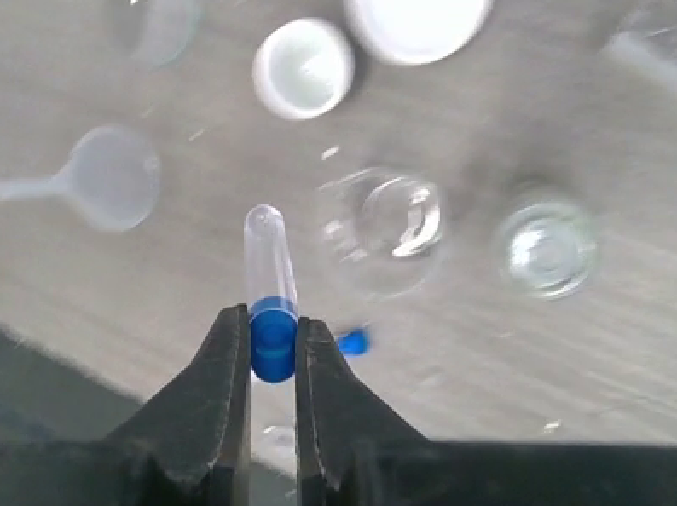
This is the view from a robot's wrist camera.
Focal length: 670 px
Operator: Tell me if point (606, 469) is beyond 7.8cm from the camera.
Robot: No
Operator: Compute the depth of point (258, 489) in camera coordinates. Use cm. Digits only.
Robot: 41.0
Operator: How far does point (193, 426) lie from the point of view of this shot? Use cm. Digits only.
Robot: 8.3
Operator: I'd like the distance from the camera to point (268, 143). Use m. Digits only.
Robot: 0.371
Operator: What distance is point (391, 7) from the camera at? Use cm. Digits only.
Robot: 32.7
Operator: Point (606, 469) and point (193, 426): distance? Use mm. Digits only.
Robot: 59
